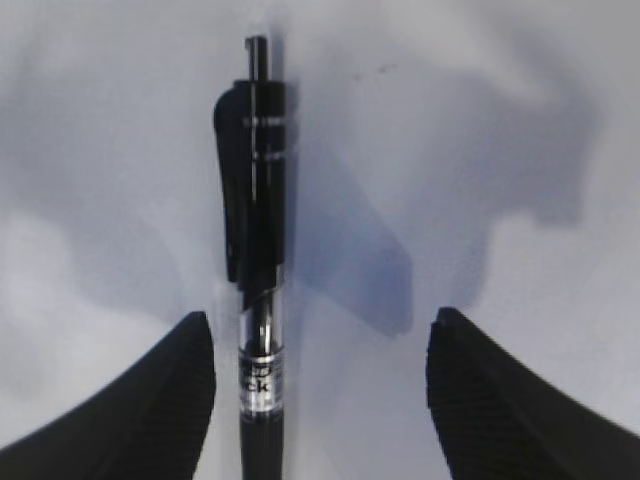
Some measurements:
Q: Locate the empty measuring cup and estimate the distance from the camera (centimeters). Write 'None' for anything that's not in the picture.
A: None
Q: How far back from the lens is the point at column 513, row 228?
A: Approximately 12.2cm.
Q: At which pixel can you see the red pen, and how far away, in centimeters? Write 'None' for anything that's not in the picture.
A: None
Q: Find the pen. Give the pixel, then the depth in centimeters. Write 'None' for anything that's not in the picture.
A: column 258, row 260, 11.6cm
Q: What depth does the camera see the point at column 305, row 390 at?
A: 13.6cm.
